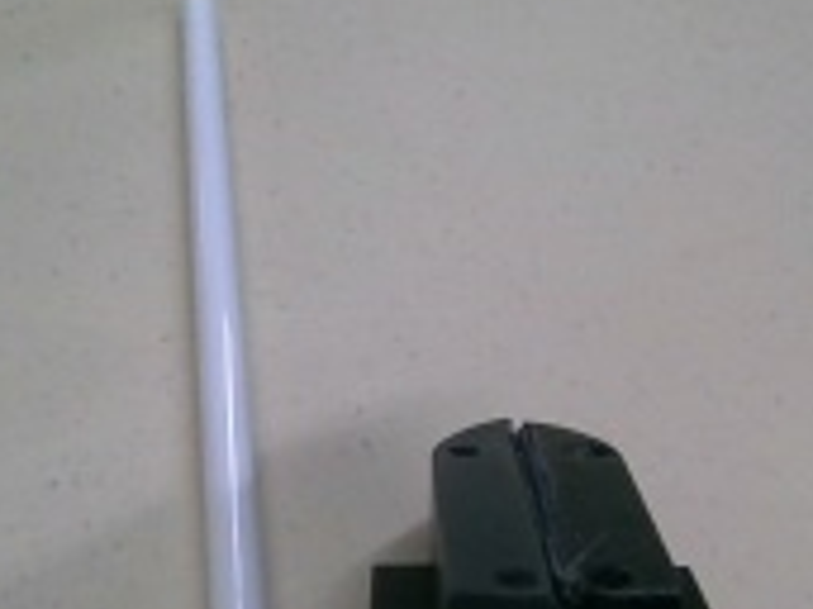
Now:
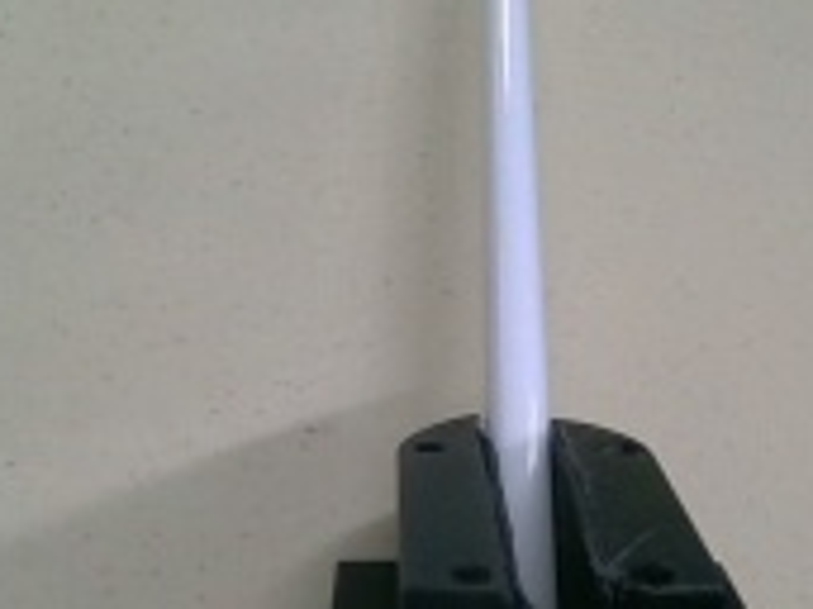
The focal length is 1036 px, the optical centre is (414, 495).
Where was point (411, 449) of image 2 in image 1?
on the gripper
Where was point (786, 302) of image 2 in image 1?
out of view
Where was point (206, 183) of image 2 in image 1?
out of view
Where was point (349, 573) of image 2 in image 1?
on the gripper
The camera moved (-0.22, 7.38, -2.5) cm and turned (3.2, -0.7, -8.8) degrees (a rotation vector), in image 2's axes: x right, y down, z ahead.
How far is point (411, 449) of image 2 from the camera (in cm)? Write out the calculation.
Match in image 1: it moves with the camera, so can't triangulate
Estimated depth ≈ 10.5 cm
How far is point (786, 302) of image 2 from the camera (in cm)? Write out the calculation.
Match in image 1: out of view, so can't triangulate
Estimated depth ≈ 14.5 cm
